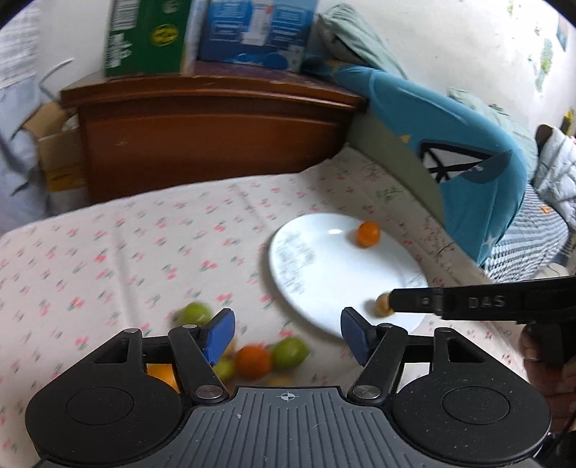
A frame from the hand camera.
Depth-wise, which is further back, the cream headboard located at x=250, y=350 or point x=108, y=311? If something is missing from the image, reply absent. absent
What is the true 3D distance from point x=445, y=199 to point x=86, y=87, in inches? 19.6
Can you measure point x=441, y=100 to point x=308, y=345, in inches? 14.2
Can the camera see the dark wooden headboard right now? Answer yes or no. yes
Tell me the distance between the camera and the white plate. Answer in inches. If something is missing from the image, reply absent. 12.5
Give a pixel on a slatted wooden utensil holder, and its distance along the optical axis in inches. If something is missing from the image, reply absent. absent
Is an orange visible? Answer yes or no. yes
